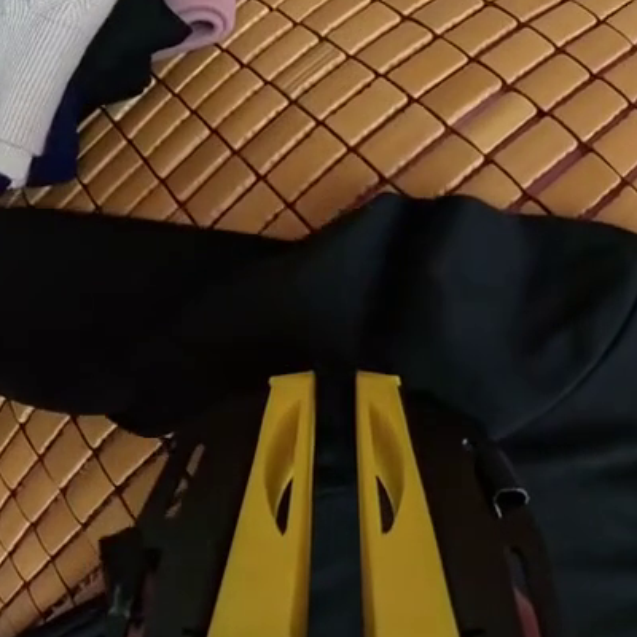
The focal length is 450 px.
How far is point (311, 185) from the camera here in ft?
0.74

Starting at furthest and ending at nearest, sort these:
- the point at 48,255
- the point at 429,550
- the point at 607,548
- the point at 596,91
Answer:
the point at 48,255 → the point at 596,91 → the point at 607,548 → the point at 429,550

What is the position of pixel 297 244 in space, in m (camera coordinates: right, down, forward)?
(-0.010, -0.036, 0.216)

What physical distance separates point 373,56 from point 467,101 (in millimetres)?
60

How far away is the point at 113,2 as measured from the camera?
0.646 ft

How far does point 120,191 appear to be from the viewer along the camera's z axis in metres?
0.26

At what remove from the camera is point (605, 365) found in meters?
0.16

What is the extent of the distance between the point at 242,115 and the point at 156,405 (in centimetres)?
16.7

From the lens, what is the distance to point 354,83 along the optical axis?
229 millimetres

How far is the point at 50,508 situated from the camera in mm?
234

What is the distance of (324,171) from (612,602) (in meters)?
0.24

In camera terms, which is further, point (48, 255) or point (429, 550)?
point (48, 255)

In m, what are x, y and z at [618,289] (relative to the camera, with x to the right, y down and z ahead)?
(0.123, -0.015, 0.160)

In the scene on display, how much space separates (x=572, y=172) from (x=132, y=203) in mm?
241

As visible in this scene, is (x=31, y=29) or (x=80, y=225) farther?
(x=80, y=225)

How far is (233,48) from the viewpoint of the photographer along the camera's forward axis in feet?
0.86

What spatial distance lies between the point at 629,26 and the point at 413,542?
297mm

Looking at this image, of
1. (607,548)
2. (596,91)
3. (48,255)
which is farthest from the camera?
(48,255)

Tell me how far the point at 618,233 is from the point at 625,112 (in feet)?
0.26

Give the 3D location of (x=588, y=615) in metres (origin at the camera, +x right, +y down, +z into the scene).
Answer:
(0.116, 0.122, 0.142)

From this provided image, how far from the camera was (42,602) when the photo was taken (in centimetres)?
22.6

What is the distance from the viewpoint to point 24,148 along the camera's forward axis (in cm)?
20.2

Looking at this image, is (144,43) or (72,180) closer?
(144,43)
